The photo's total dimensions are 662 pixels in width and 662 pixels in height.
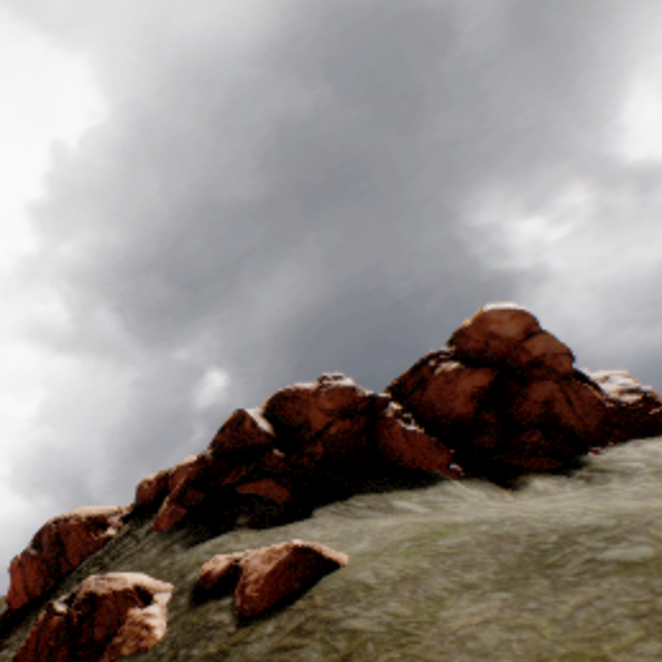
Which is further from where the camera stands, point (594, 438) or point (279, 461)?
point (594, 438)

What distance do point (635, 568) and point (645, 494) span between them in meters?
9.35

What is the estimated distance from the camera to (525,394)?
125 feet

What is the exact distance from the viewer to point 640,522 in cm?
2026

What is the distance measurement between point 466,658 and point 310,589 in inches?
199

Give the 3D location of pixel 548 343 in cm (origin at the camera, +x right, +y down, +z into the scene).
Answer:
(903, 102, 3928)

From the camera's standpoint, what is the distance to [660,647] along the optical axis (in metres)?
14.9

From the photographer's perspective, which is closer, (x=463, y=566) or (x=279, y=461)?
(x=463, y=566)

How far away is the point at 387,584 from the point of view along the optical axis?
62.9 feet

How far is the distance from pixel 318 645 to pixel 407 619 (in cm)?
194

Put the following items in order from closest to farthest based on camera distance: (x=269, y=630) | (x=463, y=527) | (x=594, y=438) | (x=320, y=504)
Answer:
(x=269, y=630) → (x=463, y=527) → (x=320, y=504) → (x=594, y=438)

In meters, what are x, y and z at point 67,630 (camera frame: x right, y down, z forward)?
(-7.95, 9.21, 22.97)

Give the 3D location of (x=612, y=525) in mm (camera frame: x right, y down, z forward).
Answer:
(6278, 4717, 20439)

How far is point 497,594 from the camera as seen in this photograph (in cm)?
1791

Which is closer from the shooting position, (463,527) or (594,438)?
(463,527)

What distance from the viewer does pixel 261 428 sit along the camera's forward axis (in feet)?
105

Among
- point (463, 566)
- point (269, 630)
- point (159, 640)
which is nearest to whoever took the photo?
point (269, 630)

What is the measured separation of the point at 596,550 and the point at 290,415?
15.6 m

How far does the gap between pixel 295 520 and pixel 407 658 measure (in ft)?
38.8

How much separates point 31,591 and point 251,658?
872 inches

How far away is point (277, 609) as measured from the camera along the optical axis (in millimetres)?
19208

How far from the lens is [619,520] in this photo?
20.6m

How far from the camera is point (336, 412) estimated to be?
31665mm
